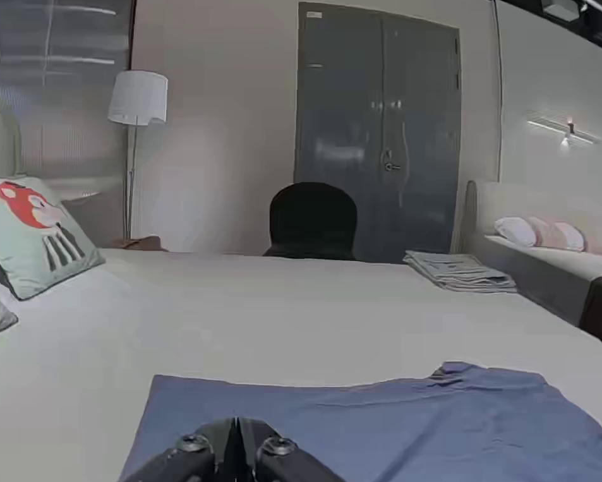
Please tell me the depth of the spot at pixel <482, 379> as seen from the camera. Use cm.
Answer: 50 cm
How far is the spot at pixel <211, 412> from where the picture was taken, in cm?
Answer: 41 cm
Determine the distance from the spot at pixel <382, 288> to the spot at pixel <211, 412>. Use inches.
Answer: 28 in
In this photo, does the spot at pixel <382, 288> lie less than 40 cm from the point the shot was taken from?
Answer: No
